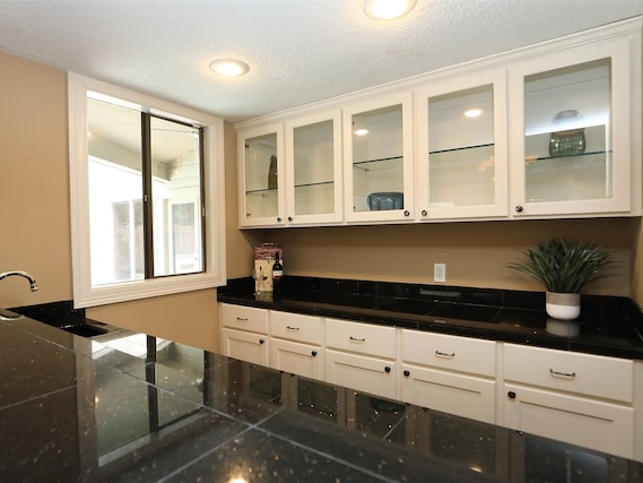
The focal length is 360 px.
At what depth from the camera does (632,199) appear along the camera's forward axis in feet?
5.06

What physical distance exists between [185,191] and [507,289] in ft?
7.24

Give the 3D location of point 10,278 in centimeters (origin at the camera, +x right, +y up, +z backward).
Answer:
(-146, -17, -161)

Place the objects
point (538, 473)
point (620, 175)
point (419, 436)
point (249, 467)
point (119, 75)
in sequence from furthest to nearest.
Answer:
point (119, 75), point (620, 175), point (419, 436), point (538, 473), point (249, 467)

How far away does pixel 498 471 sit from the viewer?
1.68ft

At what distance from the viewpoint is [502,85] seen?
179cm

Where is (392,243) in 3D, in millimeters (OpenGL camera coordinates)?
(484, -15, -2473)

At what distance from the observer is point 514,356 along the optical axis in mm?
1574

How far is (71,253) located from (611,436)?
2524mm

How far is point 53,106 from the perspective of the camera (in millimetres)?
1746

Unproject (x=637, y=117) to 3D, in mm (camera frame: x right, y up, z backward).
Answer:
(1308, 515, -1540)

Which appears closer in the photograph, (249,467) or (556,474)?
(249,467)

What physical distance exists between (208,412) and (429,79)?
1.98 m

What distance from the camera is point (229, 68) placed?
5.97ft

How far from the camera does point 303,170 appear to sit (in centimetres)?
253

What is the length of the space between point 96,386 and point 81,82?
72.7 inches

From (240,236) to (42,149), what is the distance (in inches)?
54.6

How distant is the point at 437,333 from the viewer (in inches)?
68.5

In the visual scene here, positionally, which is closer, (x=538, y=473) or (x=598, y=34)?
(x=538, y=473)

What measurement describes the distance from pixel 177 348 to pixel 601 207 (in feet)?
6.01

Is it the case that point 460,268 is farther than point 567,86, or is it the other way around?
point 460,268

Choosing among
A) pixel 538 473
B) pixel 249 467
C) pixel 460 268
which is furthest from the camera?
pixel 460 268

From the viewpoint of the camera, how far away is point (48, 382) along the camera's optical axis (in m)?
0.62
